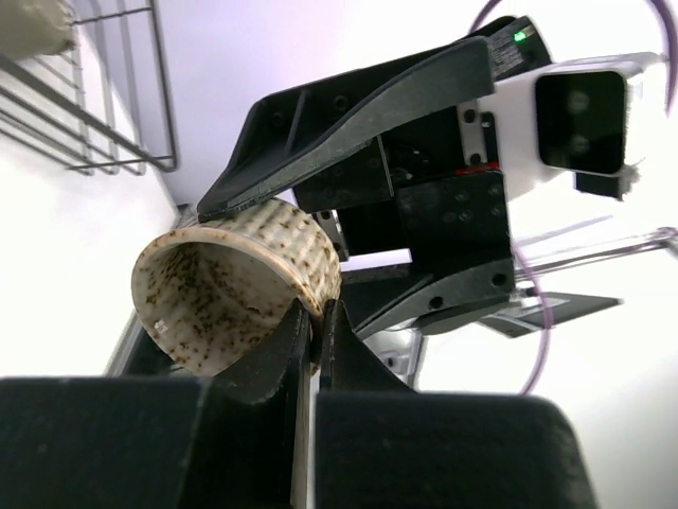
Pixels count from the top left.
### Depth estimate for the small speckled bowl at (215, 283), please. I need it in inches. Just the number.
6.8

### Where does the rack at (38, 116) sit laterally compared with the fingertips, in inches?
11.7 to the left

### Give me the depth of the rack at (38, 116). I need it in inches. Just the number.
16.2

### Left or right: where is the small speckled bowl at (215, 283) relative to the jaws?
left

